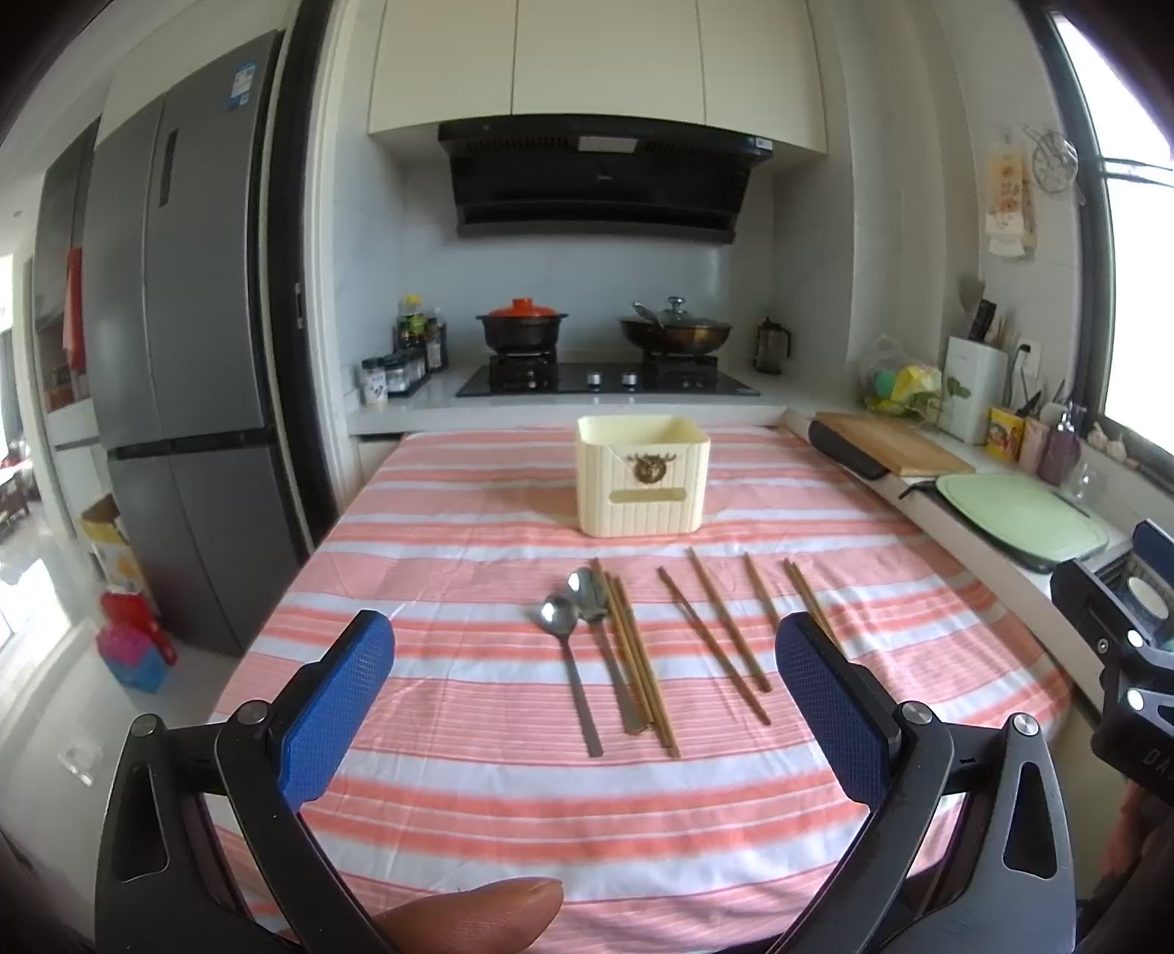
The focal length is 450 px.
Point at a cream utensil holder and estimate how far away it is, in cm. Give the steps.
Pixel: (642, 468)
Edges: (577, 476), (706, 476)
Apparent size = 706 - 577 = 129 px
Actual size ~ 16.0 cm
Distance from the camera = focal length * actual size / apparent size = 450 * 16.0 / 129 = 55.8 cm
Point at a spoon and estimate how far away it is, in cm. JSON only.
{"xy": [593, 604], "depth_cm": 43.8}
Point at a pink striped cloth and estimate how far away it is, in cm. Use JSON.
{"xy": [467, 780], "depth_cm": 26.2}
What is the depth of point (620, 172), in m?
1.081
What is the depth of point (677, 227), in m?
1.232
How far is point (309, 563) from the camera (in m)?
0.496
